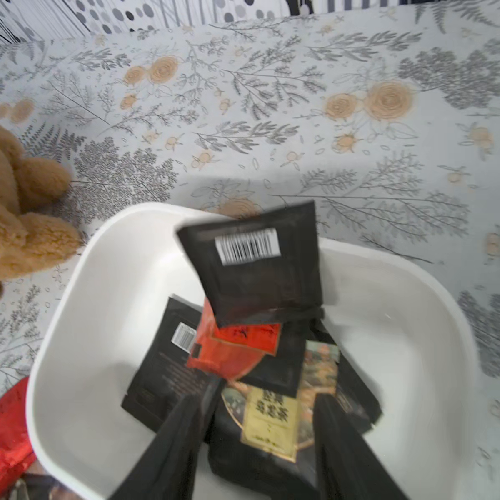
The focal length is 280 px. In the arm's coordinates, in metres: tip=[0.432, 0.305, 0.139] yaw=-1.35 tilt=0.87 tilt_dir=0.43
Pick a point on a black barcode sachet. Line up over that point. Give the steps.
Black barcode sachet: at (259, 263)
Where the gripper would land: (293, 392)
Error right in the picture: about -0.013 m
Error up in the picture: about 0.070 m
Picture right, in the arm's axes = (cos(yaw), sin(yaw)) = (cos(-1.35), sin(-1.35)) = (0.219, -0.976)
Picture up, in the arm's axes = (-sin(yaw), cos(yaw)) = (0.976, 0.219)
Move = error right * picture right + error up * picture up = -0.013 * (0.219, -0.976) + 0.070 * (0.976, 0.219) = (0.065, 0.028) m
Goal = tip + move = (0.432, 0.305) + (0.065, 0.028) = (0.497, 0.333) m
Length of the move = sqrt(0.065^2 + 0.028^2) = 0.071 m
Lined up to begin with (within 0.02 m)? 0.071 >= 0.02, so no
